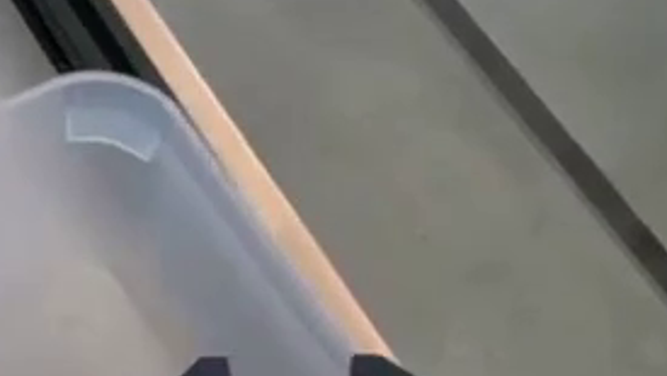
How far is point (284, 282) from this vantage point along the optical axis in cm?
15.7

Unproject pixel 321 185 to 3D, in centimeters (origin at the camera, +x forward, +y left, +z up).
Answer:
(136.1, 2.5, 0.2)

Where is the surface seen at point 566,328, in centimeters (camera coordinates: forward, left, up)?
(137.5, -38.8, -24.0)

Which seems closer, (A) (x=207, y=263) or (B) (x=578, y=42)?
(A) (x=207, y=263)

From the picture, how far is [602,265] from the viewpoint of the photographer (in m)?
1.476

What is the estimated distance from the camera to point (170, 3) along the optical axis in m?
1.461

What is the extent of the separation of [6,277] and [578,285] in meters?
1.348

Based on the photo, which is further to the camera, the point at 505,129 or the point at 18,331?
the point at 505,129

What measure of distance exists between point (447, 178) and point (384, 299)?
0.287 meters

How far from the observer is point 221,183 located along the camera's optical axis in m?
0.161

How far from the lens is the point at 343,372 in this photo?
0.155 m

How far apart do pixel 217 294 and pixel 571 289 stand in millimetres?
1323

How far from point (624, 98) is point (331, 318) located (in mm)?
1704

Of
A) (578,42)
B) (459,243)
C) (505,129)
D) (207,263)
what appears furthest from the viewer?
(578,42)

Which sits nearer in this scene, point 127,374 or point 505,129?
point 127,374

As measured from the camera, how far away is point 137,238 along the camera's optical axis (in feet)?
0.643

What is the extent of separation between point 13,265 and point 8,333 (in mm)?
19

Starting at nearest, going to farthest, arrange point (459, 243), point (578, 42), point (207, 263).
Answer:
point (207, 263), point (459, 243), point (578, 42)

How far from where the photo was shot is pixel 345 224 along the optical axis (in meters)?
1.337

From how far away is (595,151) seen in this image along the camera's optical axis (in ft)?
5.327

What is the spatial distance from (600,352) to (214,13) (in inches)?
35.63

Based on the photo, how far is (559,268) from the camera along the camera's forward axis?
1.438m

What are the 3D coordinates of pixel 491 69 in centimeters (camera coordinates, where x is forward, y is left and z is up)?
(164.6, -30.4, 23.1)
